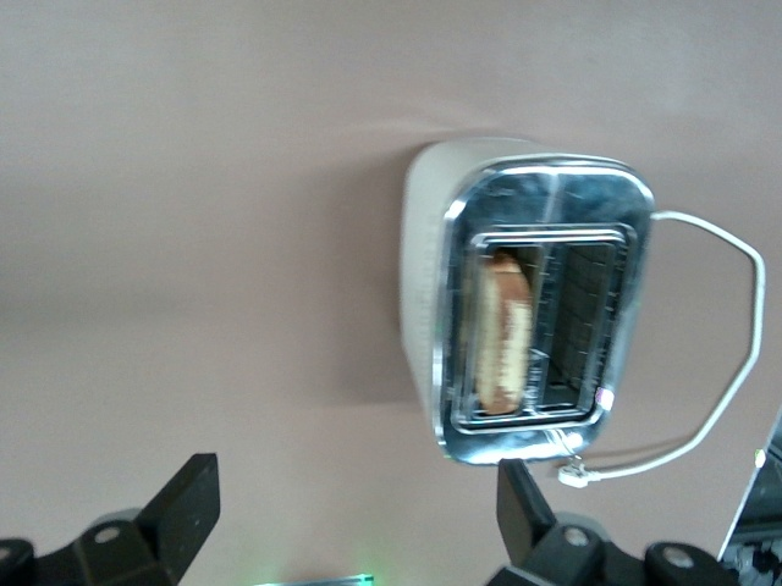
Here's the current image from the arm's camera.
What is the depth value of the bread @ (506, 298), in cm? 29.5
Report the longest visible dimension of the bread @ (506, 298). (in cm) 11.0
